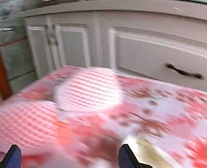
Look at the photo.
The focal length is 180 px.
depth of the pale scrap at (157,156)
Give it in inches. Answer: about 7.4 inches
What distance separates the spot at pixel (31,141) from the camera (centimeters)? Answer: about 21.2 centimeters
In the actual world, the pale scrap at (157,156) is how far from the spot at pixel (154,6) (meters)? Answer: about 0.433 meters
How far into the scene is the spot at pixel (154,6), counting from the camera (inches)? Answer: about 18.7 inches
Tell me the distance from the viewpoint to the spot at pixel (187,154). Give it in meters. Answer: about 0.231 meters
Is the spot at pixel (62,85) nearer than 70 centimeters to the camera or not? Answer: yes
